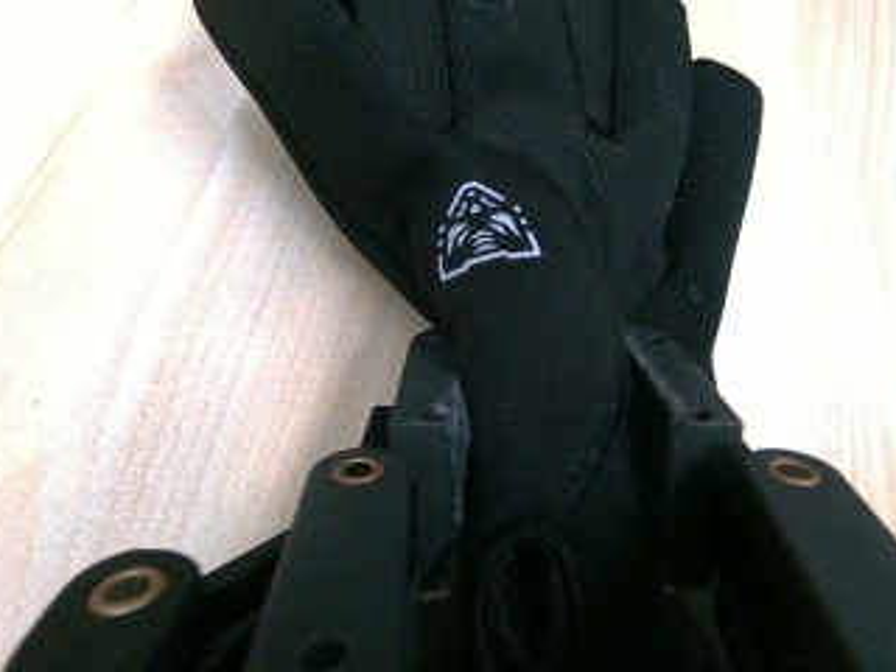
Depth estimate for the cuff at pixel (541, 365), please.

8.4 centimetres.

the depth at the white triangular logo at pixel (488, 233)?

9.0 centimetres.

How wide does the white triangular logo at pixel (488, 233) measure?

1.3 centimetres.

